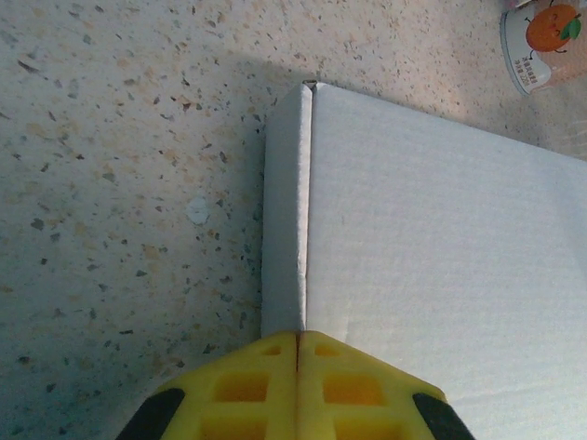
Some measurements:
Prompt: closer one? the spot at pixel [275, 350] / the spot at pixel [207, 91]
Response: the spot at pixel [275, 350]

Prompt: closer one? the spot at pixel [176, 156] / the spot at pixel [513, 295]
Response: the spot at pixel [176, 156]

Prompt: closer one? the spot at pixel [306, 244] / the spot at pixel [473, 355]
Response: the spot at pixel [306, 244]

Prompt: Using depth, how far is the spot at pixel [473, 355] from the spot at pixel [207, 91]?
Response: 4.9 inches

